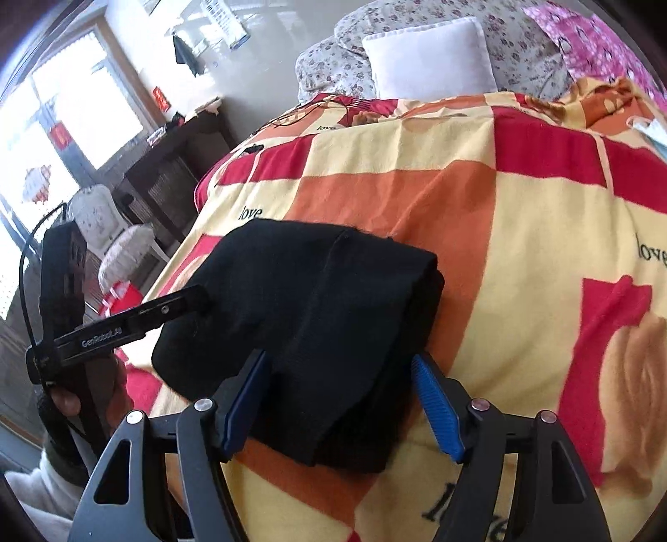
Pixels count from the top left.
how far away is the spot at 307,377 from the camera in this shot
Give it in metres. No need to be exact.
0.12 m
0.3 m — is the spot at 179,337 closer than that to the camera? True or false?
true
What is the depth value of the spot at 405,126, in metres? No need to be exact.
0.24 m
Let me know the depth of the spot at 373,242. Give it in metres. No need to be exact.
0.14 m
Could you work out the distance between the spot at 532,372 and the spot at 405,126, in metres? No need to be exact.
0.26 m
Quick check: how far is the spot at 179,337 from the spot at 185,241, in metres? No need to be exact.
0.29 m
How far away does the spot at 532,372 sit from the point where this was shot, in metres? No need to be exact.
0.11 m
